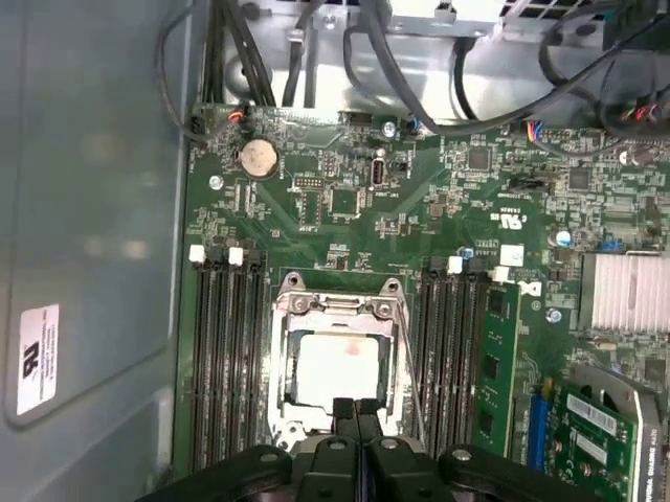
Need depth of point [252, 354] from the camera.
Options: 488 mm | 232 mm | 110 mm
232 mm
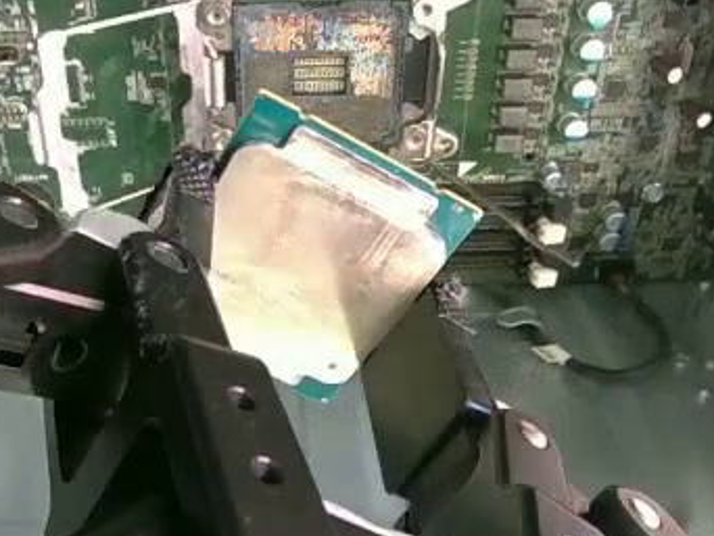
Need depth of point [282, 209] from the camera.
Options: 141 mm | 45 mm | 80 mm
141 mm
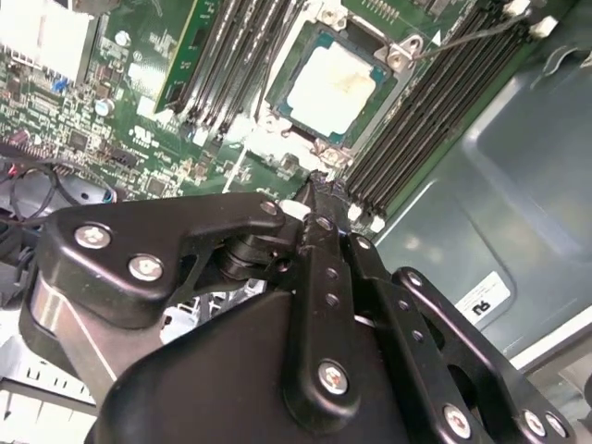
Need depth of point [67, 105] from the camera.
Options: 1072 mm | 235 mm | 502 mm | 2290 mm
235 mm
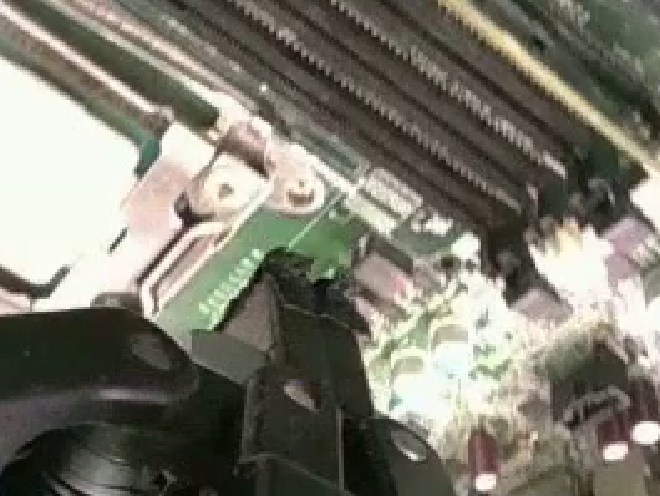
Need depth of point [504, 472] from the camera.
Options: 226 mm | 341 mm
226 mm
